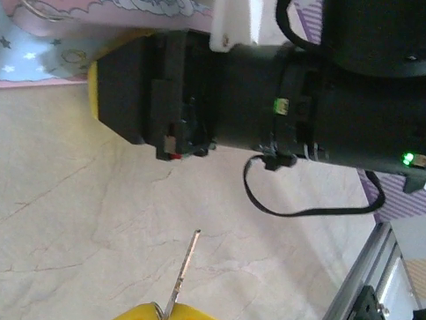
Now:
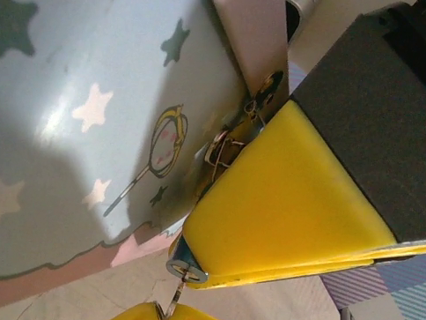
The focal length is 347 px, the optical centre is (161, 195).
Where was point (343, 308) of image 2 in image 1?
[384, 222]
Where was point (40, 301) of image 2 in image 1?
[115, 139]
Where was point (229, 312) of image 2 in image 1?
[252, 185]
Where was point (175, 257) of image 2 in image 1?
moved
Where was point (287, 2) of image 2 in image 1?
out of view
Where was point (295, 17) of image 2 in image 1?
out of view
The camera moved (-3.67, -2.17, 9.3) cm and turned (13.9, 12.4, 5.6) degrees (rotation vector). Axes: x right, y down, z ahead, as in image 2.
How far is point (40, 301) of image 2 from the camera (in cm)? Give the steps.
Same point in image 1: (115, 139)
Lens distortion: small
Without the rotation = (115, 139) rotated by (-13.9, -12.4, -5.6) degrees = (34, 232)
Parallax in y = 232 − 301 = -69 px
Pixels from centre = 232 − 195 = 37 px
Depth = (focal length × move down − pixels from centre × move ahead) ÷ parallax = (347 × (-2.17) − 37 × 9.3) ÷ (-69) = (-752.99 − 344.1) ÷ (-69) = -1097.09 ÷ (-69) = 15.9 cm
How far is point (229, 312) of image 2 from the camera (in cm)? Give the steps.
Same point in image 1: (252, 185)
Lens distortion: small
Without the rotation = (252, 185) rotated by (-13.9, -12.4, -5.6) degrees = (178, 264)
Parallax in x = 178 − 229 = -51 px
Pixels from centre = 178 − 161 = 17 px
Depth = (focal length × move right − pixels from centre × move ahead) ÷ parallax = (347 × (-3.67) − 17 × 9.3) ÷ (-51) = (-1273.49 − 158.1) ÷ (-51) = -1431.59 ÷ (-51) = 28.1 cm
